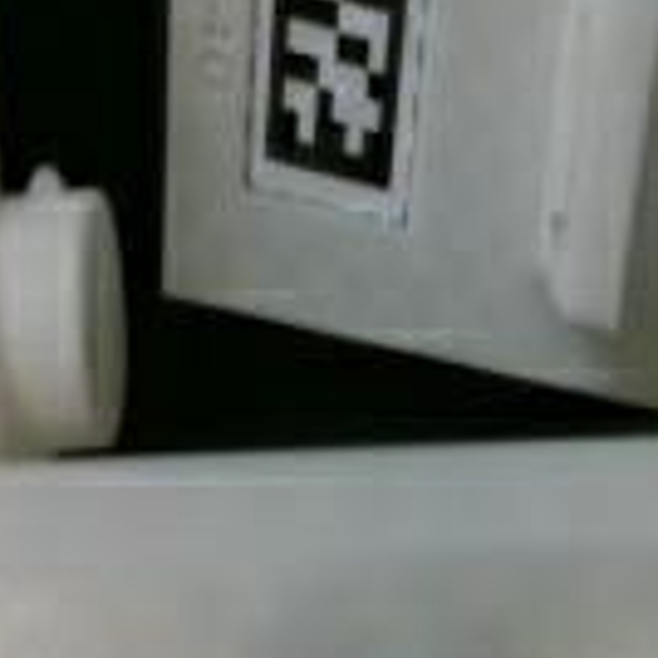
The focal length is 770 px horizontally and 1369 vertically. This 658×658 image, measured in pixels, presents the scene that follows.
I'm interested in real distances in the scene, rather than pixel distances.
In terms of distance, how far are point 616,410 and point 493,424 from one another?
0.022 metres

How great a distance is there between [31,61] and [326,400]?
60 millimetres

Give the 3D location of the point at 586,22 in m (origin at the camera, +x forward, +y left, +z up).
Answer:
(0.107, -0.035, 0.023)

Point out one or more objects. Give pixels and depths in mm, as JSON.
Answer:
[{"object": "round knob", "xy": [17, 301], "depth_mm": 102}, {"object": "bar handle", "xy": [596, 154], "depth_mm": 105}]

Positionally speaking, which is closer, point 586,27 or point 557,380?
point 586,27

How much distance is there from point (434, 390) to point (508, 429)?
0.047ft

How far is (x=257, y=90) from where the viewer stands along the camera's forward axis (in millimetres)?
121

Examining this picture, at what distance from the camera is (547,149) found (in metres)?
0.121

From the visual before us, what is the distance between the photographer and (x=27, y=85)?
0.439 ft

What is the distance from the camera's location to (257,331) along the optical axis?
0.139 meters

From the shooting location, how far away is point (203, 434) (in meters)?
0.144

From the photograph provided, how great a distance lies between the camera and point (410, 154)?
0.122 m

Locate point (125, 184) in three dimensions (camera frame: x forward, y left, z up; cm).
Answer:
(13.6, 3.5, 1.4)

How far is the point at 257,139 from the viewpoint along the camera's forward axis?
0.401 ft

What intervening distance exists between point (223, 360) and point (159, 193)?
0.020 m

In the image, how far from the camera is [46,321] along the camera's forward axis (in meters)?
0.102
